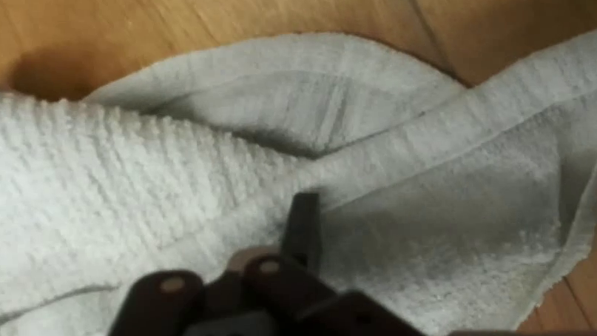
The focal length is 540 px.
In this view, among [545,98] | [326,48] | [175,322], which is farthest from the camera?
[326,48]

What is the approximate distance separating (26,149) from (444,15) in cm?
13.1

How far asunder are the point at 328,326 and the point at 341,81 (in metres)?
0.099

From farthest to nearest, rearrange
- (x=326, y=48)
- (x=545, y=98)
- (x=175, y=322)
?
1. (x=326, y=48)
2. (x=545, y=98)
3. (x=175, y=322)

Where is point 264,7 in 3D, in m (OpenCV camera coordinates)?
(-0.011, -0.053, 0.177)

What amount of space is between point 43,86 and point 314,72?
106 mm

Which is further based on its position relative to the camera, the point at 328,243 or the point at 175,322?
the point at 328,243

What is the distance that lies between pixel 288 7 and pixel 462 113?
2.58 inches

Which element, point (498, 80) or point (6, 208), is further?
point (6, 208)

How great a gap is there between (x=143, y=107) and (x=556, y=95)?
0.137m

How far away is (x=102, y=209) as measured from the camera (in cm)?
17.3

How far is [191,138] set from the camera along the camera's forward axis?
170 mm

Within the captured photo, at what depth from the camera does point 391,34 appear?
168mm

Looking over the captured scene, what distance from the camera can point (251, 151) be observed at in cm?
17.1

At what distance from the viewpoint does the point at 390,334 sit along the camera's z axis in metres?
0.087

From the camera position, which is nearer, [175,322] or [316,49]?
[175,322]

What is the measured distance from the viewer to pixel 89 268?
0.181 meters

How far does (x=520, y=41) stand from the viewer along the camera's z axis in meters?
0.156

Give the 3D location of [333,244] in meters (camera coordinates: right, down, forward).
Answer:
(0.011, 0.023, 0.163)

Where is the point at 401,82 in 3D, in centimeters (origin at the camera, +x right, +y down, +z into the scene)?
(3.2, -2.7, 16.8)

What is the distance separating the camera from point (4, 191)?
6.97 inches

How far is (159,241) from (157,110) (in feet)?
0.158

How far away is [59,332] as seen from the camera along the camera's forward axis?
180mm
